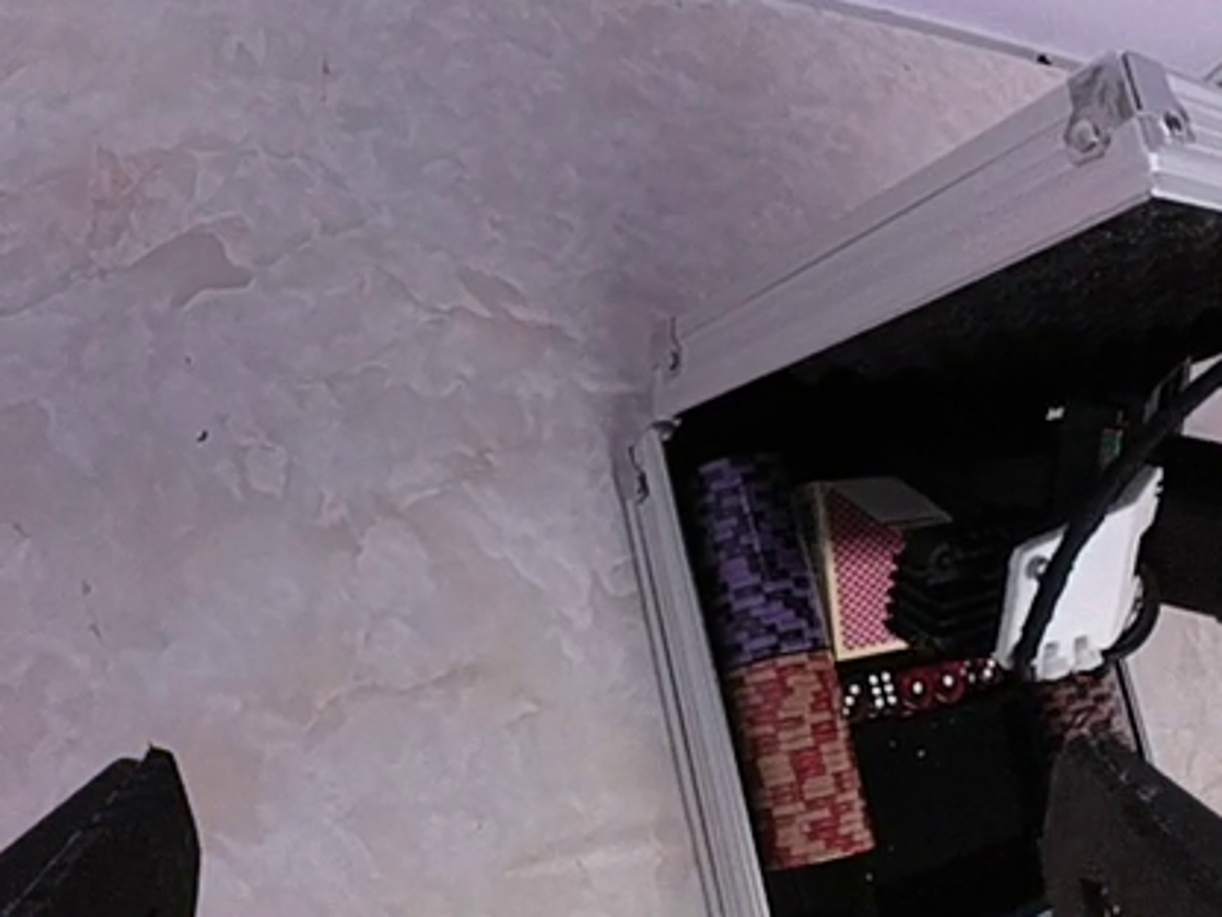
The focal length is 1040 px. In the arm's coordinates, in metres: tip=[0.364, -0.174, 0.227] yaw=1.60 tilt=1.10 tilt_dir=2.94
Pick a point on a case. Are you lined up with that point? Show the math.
Case: pixel (1144, 210)
Spot straight below the gripper: (306, 881)
Gap right in the image ≈ 0.112 m
Gap up in the image ≈ 0.106 m
Image right, in the arm's axes = (cos(yaw), sin(yaw)) = (cos(1.60), sin(1.60)) = (-0.029, 1.000)
Image up, in the arm's axes = (-sin(yaw), cos(yaw)) = (-1.000, -0.029)
Move = gap right × image right + gap up × image up = 0.112 × (-0.029, 1.000) + 0.106 × (-1.000, -0.029) = (-0.109, 0.109) m
Goal = tip + move = (0.364, -0.174) + (-0.109, 0.109) = (0.255, -0.065) m
Length of the move = √((-0.109)² + 0.109²) = 0.154 m
Lined up (within 0.02 m)? 0.154 ≥ 0.02, so no
